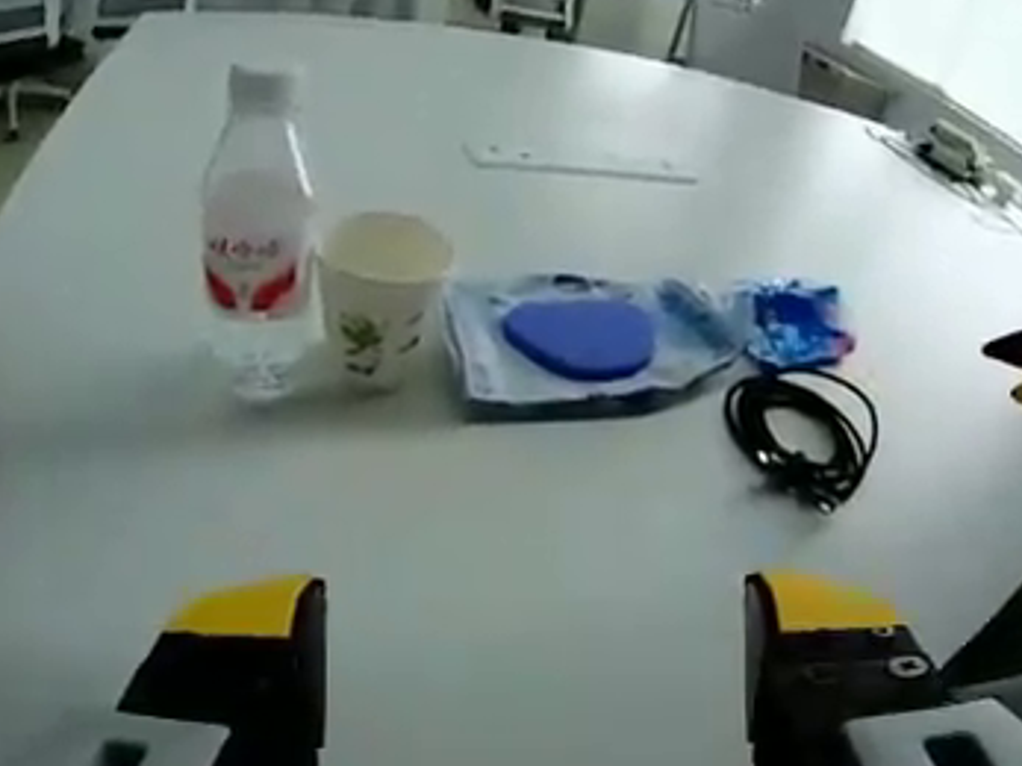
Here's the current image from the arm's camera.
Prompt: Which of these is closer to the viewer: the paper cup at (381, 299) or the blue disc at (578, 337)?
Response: the paper cup

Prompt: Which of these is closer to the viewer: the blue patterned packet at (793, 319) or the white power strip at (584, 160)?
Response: the blue patterned packet

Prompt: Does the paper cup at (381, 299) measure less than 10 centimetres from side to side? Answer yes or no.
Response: yes

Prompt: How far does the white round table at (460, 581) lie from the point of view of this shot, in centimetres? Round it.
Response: about 26 centimetres

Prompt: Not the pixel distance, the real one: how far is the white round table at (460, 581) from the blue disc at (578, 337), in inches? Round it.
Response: about 7 inches

